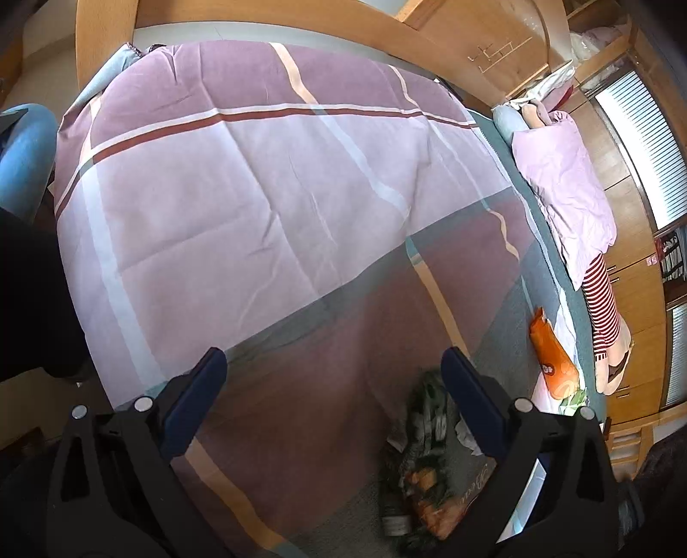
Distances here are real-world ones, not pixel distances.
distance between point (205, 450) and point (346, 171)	21cm.
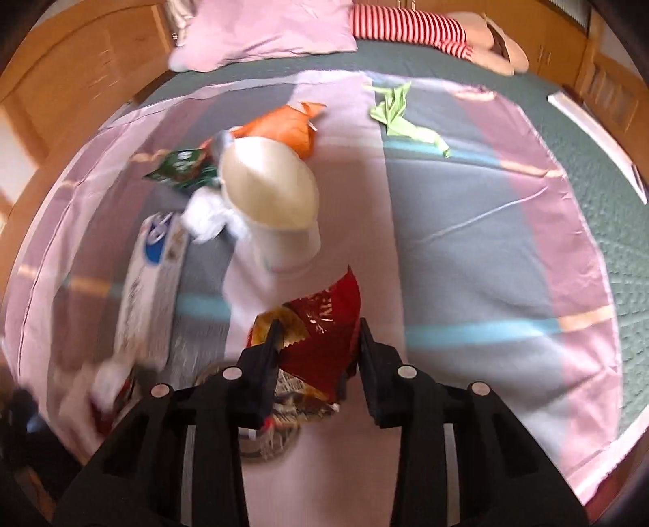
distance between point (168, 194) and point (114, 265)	10cm.
